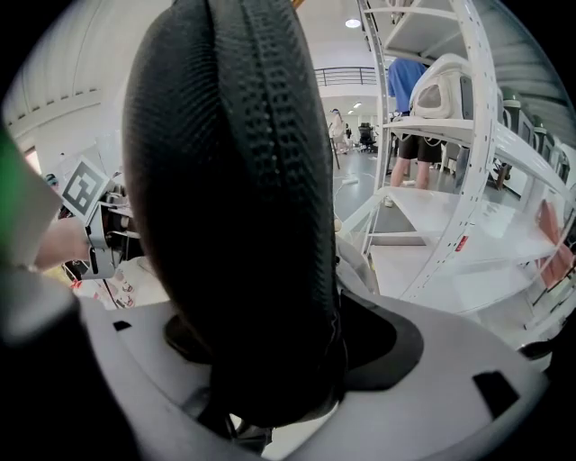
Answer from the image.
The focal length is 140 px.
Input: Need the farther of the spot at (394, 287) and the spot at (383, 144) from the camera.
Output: The spot at (394, 287).
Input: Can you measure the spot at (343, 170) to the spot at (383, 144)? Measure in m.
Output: 1.96 m.
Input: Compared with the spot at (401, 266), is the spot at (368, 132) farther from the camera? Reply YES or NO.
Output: YES.
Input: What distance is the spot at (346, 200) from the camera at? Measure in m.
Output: 1.44 m.
